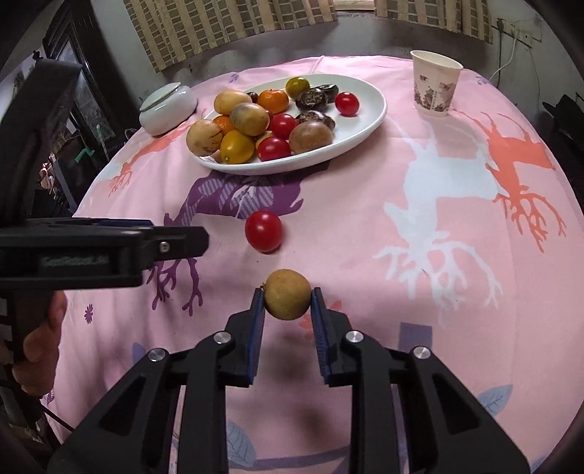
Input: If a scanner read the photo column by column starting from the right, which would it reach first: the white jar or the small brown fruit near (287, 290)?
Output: The small brown fruit.
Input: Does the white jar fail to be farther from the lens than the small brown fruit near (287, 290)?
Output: No.
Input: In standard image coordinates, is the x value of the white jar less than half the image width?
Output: Yes.
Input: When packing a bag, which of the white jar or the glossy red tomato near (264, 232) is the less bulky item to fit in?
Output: The glossy red tomato.
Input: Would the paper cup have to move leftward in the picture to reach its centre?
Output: Yes.
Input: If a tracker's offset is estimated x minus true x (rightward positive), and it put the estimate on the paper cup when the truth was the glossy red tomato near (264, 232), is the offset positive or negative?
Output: Positive.
